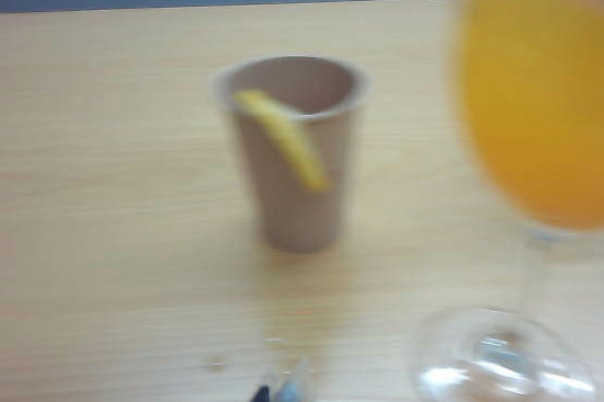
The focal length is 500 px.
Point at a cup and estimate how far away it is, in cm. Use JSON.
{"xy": [303, 220], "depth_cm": 26.6}
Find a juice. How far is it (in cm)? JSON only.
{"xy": [562, 43], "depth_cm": 10.7}
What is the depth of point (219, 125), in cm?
40.3
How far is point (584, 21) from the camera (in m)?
0.10
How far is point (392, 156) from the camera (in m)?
0.37
